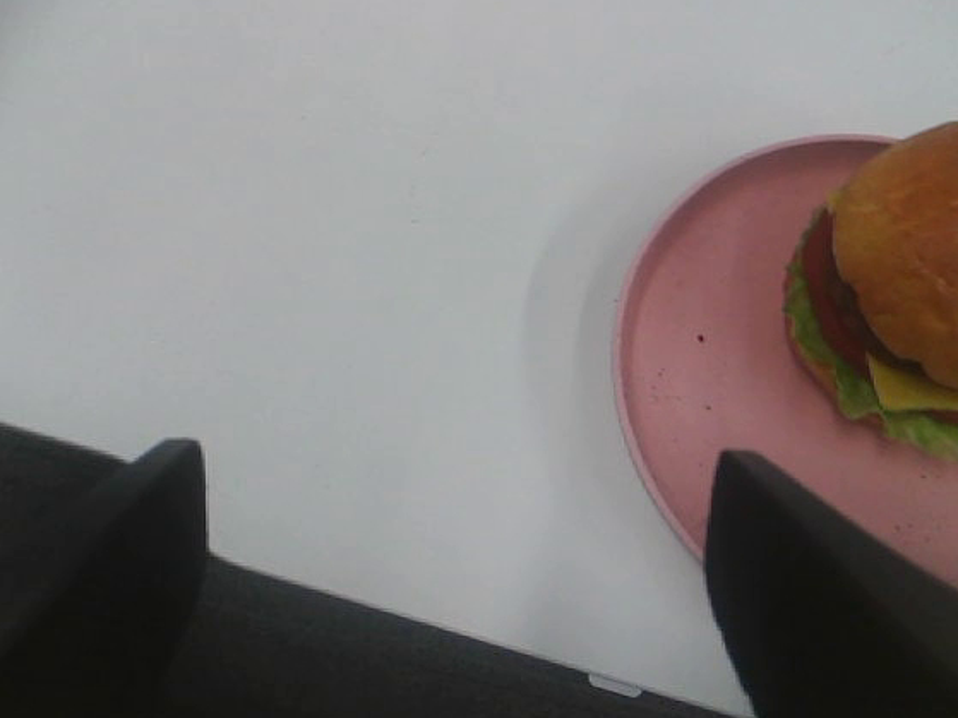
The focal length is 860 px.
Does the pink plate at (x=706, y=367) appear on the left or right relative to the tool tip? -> Going by the photo, right.
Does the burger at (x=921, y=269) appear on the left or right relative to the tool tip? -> Going by the photo, right.
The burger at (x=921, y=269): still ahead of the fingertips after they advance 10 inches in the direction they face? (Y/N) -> N.
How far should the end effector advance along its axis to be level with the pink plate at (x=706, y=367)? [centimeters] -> 20.5 centimeters or so.
